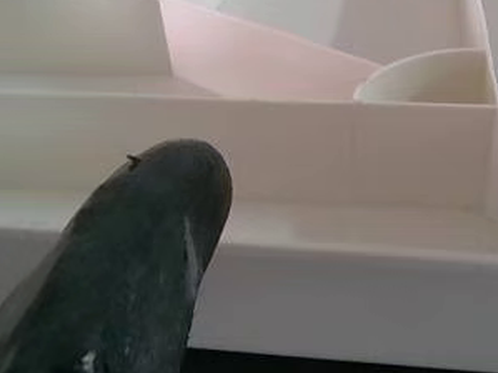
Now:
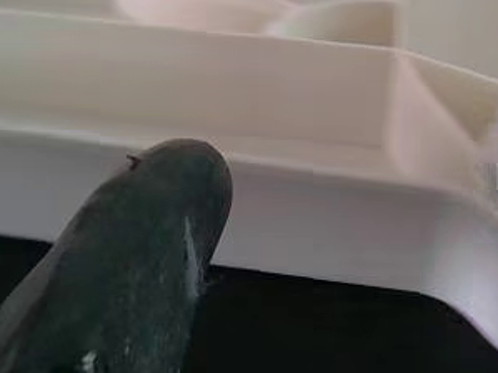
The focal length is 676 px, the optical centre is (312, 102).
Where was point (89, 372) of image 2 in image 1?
on the gripper
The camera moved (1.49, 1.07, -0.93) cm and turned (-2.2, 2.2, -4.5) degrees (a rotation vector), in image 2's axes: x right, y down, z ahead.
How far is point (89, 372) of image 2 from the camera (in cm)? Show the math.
Match in image 1: it moves with the camera, so can't triangulate
Depth ≈ 5.6 cm
